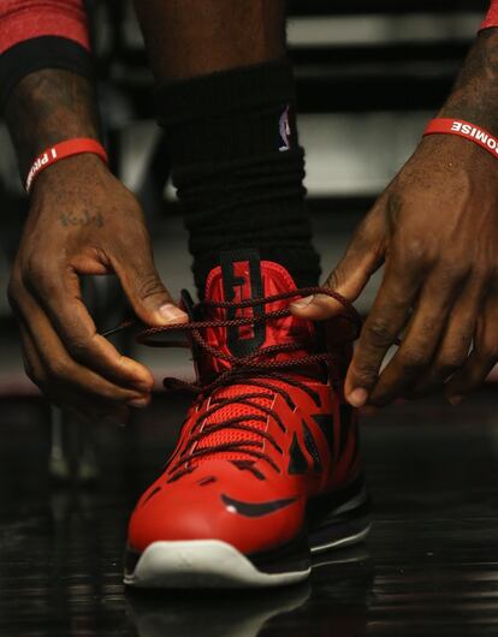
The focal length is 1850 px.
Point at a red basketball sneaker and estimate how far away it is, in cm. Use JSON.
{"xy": [255, 444], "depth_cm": 130.6}
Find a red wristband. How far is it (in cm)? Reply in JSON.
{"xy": [64, 154], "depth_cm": 137.8}
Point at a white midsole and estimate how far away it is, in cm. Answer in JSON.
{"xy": [213, 565], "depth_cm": 119.1}
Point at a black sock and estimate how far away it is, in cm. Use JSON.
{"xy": [239, 166], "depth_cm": 139.1}
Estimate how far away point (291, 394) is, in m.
1.353
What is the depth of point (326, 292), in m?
1.293
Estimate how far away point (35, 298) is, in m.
1.339
